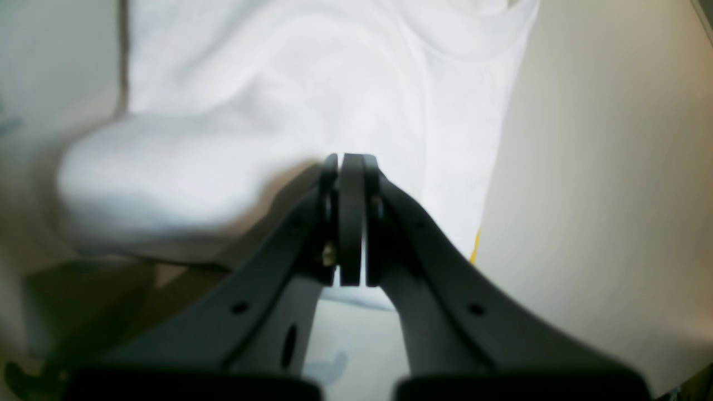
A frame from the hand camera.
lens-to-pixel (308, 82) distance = 0.158 m
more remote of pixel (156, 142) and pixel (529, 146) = pixel (529, 146)
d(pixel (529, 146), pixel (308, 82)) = 0.214 m
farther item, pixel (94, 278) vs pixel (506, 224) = pixel (506, 224)
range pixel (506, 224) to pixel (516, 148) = 0.067 m
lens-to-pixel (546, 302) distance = 0.301 m
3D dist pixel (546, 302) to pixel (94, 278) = 0.351 m
